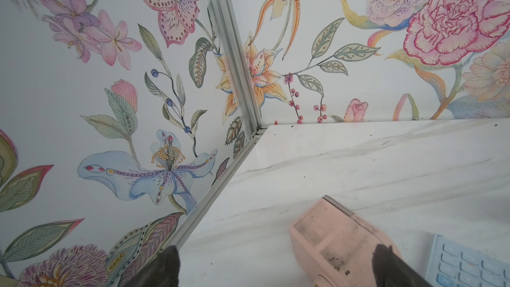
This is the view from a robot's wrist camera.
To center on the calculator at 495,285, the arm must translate right.
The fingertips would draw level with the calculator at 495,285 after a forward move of 3 centimetres.
